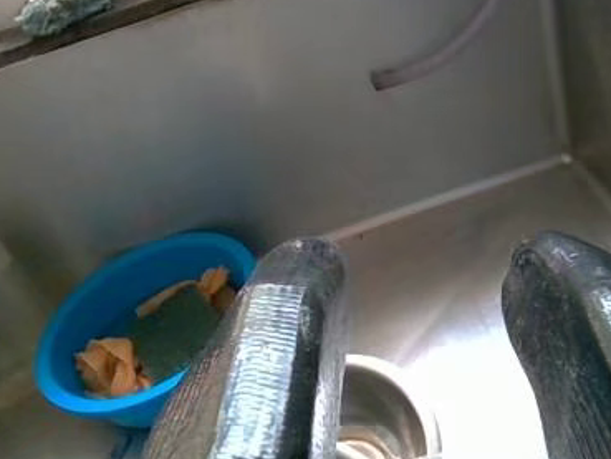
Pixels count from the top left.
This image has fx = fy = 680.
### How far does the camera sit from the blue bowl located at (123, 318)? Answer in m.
Its depth is about 0.517 m.

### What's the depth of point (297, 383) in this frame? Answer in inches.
It's roughly 2.5 in from the lens.

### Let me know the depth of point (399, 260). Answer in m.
I'd estimate 0.497 m.

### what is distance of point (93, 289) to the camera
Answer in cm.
Roughly 51.1 cm from the viewpoint.

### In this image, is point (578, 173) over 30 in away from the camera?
no

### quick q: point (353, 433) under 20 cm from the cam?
no

